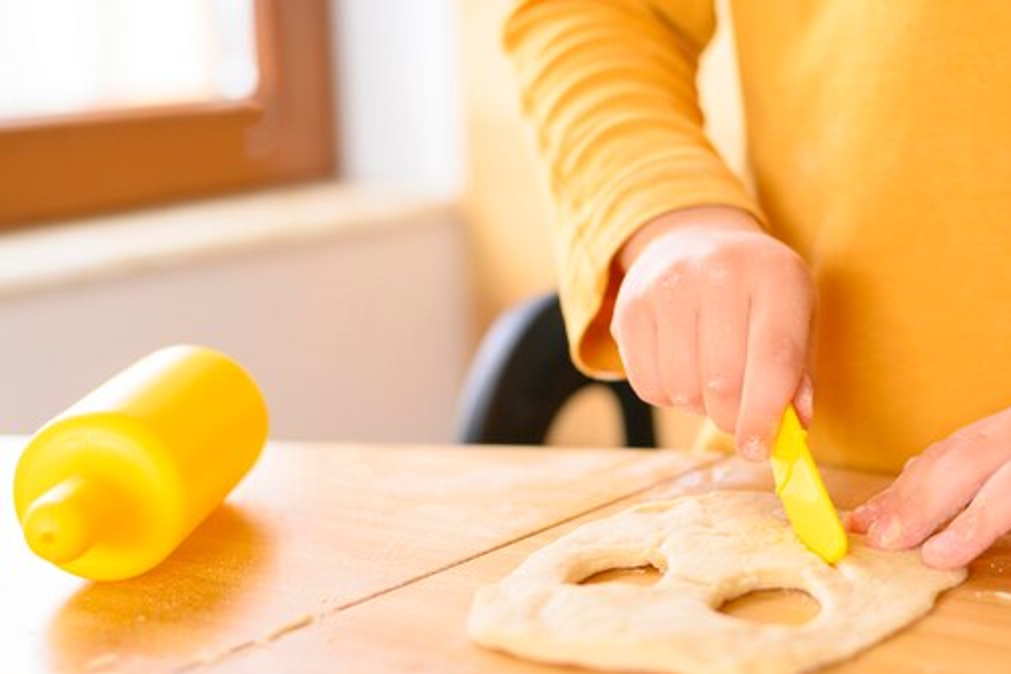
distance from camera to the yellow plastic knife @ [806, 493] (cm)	82
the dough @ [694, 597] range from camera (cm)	77
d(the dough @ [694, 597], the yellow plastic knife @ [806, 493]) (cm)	7
